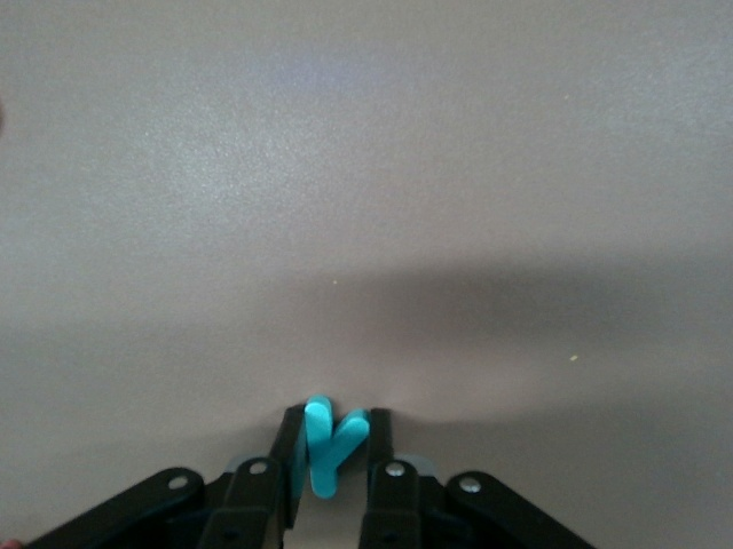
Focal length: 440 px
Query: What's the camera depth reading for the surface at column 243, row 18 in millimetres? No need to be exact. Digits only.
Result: 146
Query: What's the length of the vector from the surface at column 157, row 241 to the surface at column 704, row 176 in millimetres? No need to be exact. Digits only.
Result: 185
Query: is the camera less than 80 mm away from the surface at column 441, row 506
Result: no
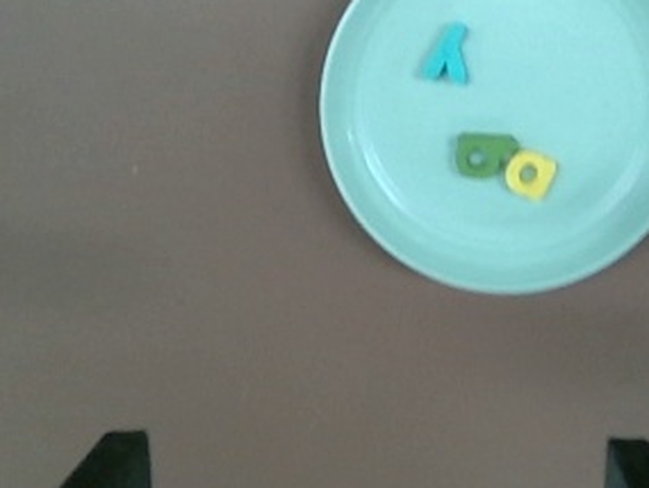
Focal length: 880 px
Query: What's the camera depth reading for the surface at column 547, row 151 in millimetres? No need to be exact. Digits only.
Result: 472
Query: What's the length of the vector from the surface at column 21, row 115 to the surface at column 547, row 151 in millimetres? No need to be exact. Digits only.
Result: 294
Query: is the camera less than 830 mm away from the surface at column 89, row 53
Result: yes
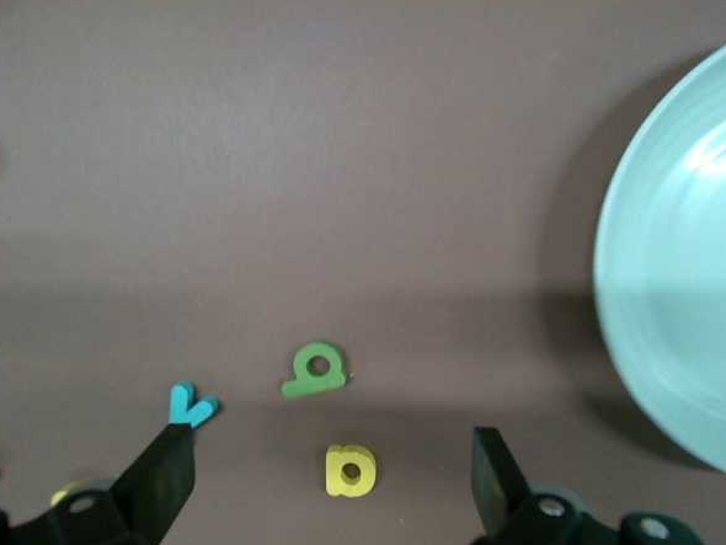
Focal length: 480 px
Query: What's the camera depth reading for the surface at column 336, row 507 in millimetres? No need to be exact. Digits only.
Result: 249
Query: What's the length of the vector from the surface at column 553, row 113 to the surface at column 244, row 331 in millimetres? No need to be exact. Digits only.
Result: 182
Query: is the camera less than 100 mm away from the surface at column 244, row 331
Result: no
